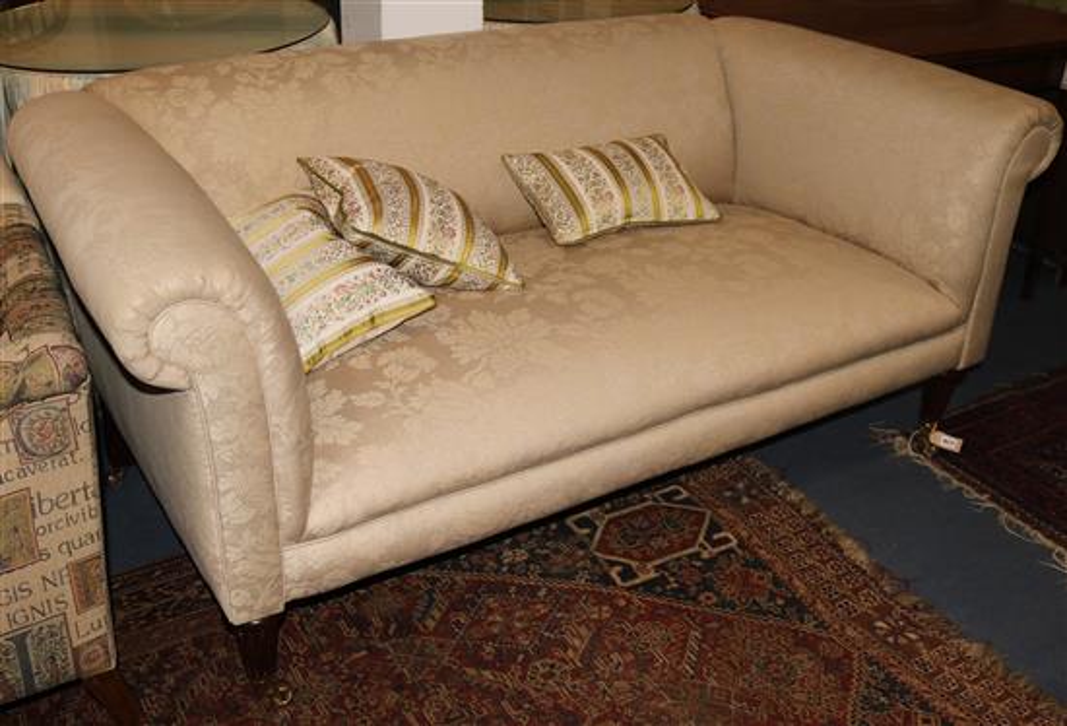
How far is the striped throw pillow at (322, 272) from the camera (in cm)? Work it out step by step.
Edges: (293, 193), (368, 341)
True span: about 26.9 cm
Span in pixels = sqrt((368 - 293)^2 + (341 - 193)^2) = 166 px
Focal length: about 1090 px
Depth = focal length * true span / span in pixels = 1090 * 26.9 / 166 = 176.6 cm
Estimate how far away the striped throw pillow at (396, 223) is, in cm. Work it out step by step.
Edges: (302, 157), (518, 286)
True span: about 44.7 cm
Span in pixels = sqrt((518 - 302)^2 + (286 - 157)^2) = 252 px
Depth = focal length * true span / span in pixels = 1090 * 44.7 / 252 = 193.3 cm
